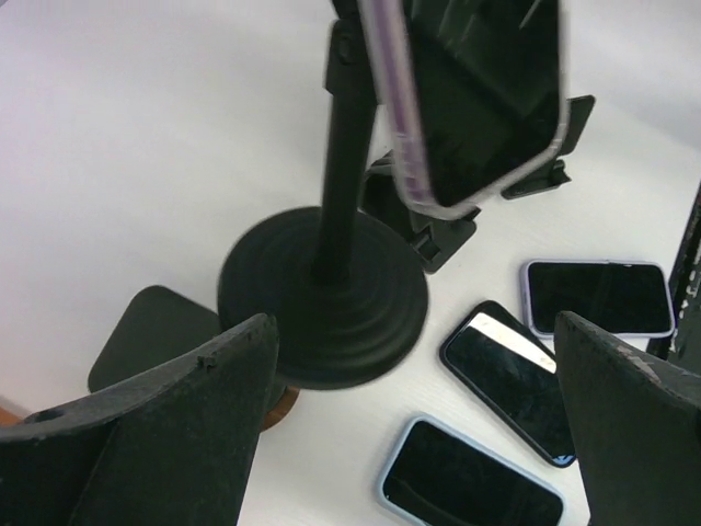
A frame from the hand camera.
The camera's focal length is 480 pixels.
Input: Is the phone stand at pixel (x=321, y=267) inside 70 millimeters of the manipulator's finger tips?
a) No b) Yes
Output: a
